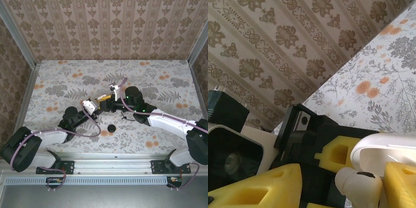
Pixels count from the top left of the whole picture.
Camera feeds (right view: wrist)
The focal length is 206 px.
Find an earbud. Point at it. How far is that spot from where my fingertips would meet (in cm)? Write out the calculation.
Where the fingertips would meet: at (343, 172), depth ≈ 9.3 cm
Earbud: at (356, 183), depth ≈ 8.6 cm
Forward = object depth - fingertip depth = 8.6 - 9.3 = -0.7 cm
Right of the fingertips ≈ 0.5 cm
Down from the fingertips ≈ 0.2 cm
Straight-line distance = sqrt(forward^2 + right^2 + down^2) = sqrt((-0.7)^2 + 0.5^2 + 0.2^2) = 0.9 cm
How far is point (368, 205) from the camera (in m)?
0.084
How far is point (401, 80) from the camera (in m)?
0.441
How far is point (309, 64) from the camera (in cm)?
66.3
